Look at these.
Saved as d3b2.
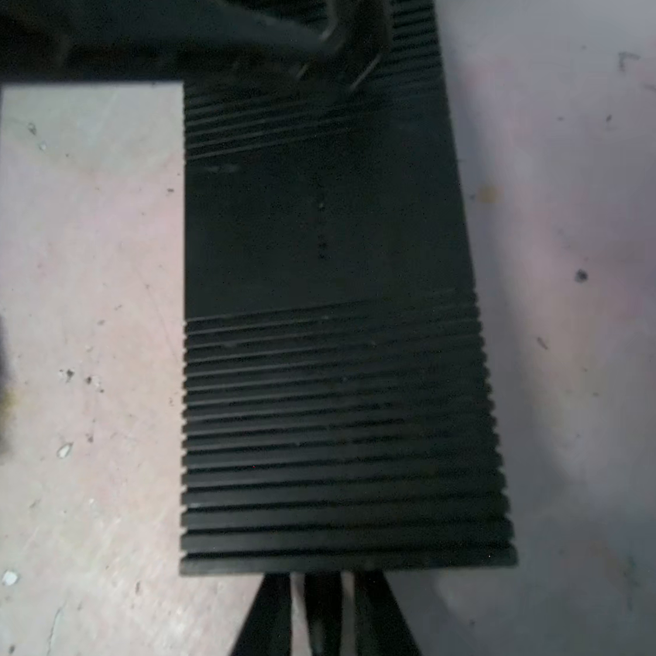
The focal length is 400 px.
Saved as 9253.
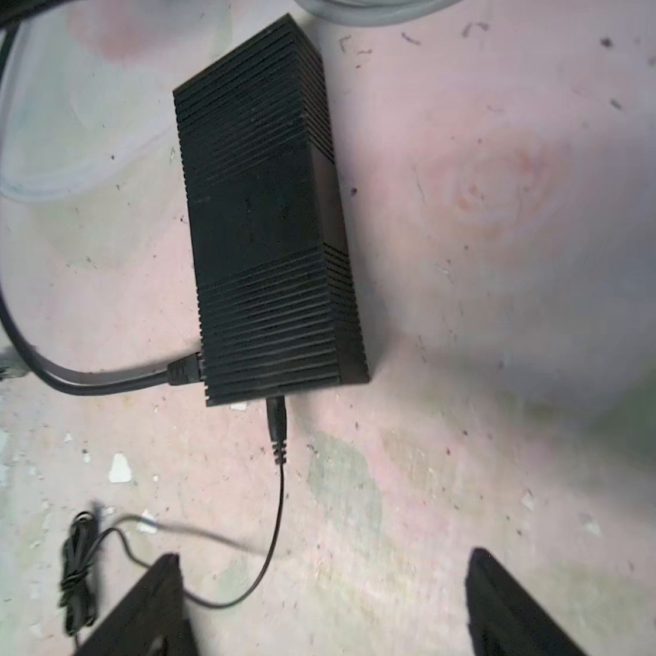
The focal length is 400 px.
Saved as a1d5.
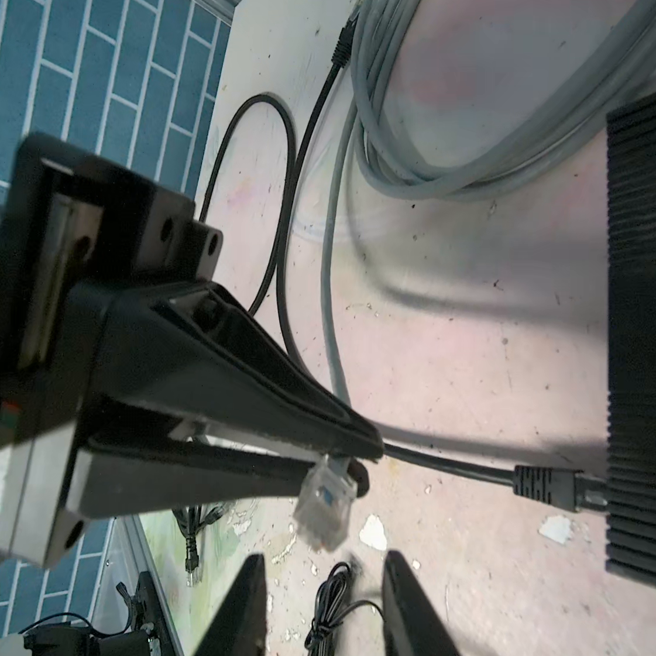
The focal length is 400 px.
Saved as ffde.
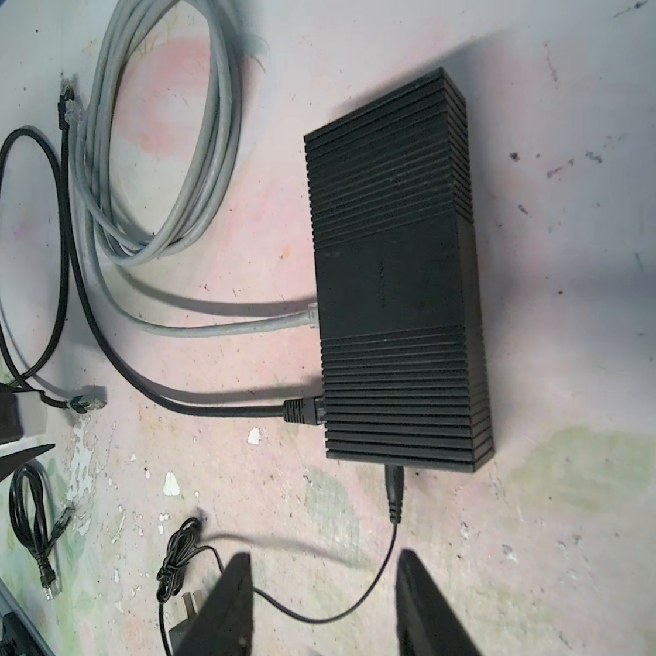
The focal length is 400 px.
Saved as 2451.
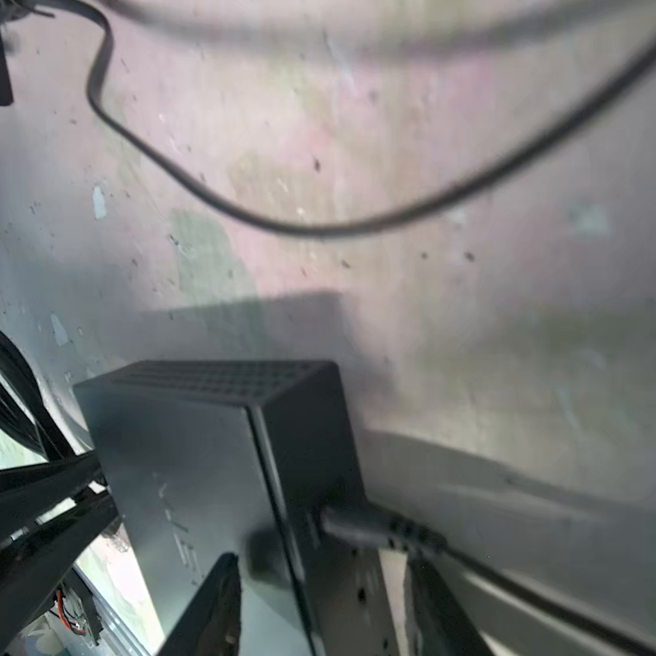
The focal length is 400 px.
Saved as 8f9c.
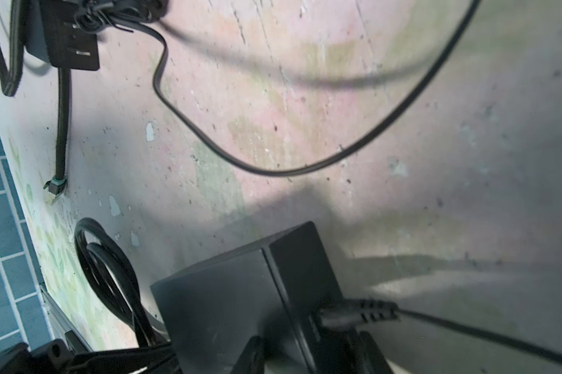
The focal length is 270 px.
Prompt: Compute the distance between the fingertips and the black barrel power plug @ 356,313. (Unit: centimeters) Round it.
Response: 3 cm from the fingertips.

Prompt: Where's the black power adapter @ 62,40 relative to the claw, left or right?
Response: Left.

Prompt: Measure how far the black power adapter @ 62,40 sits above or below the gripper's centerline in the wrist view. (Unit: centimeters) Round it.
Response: The black power adapter @ 62,40 is 9 cm up.

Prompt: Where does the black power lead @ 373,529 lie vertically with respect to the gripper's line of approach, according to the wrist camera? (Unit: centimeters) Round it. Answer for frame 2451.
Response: Move 2 cm up.

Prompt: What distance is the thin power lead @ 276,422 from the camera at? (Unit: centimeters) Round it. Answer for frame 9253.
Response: I'd estimate 17 cm.

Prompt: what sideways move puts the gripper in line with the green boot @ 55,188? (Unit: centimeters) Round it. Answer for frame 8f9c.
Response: Maybe 26 cm to the left.

